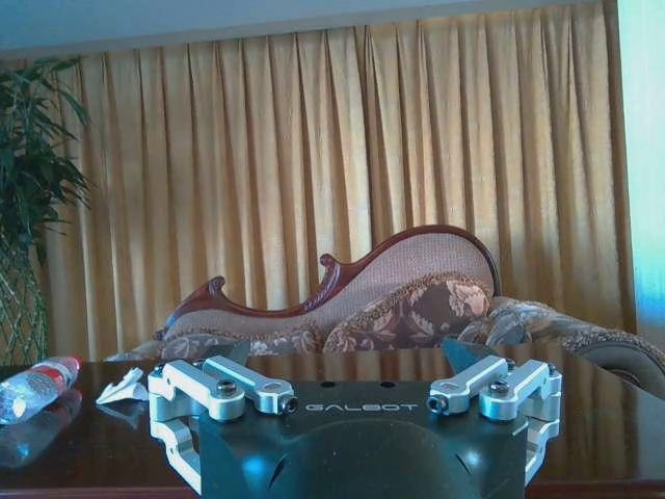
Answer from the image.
In camera coordinates, the tabletop at pixel (603, 416) has a depth of 0.5 m.
Relative to the camera, the bottle at pixel (31, 387) sits at a depth of 0.6 m.
The distance between the lens and the spot at pixel (262, 233) is 2.6 m.
The spot at pixel (637, 278) and the spot at pixel (493, 237) differ in depth, and the closer of them is the spot at pixel (637, 278).
The distance from the camera to the spot at pixel (304, 230) is 2.6 m.
distance from the tabletop at pixel (603, 416) to the bottle at pixel (31, 387) is roughly 0.8 m
